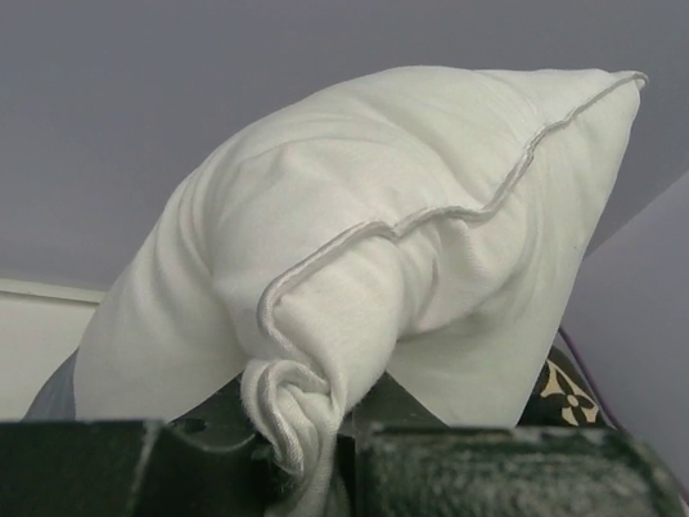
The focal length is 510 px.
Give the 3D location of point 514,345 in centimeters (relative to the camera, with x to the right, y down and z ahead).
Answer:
(6.1, 3.1, 18.0)

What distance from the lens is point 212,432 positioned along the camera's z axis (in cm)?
6.9

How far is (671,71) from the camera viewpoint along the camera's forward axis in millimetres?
648

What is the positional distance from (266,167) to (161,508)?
107 millimetres

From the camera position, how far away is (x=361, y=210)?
4.50 inches

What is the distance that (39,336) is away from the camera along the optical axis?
2.120ft

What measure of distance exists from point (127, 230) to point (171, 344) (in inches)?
21.97

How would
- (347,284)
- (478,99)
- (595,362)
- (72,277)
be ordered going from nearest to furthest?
(347,284) < (478,99) < (72,277) < (595,362)

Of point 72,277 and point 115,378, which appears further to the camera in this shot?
point 72,277

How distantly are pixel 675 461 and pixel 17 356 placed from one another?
3.123 ft

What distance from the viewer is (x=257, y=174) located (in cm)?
13.0

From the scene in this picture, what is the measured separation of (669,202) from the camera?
33.49 inches

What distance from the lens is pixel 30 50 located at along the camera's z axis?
0.465m

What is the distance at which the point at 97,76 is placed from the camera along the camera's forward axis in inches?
19.50

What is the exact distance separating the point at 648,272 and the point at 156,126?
807mm

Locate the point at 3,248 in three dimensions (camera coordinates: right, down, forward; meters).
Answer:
(-0.427, -0.012, 0.628)

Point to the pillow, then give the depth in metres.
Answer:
[388,215], 0.117 metres

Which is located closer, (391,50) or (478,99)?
(478,99)
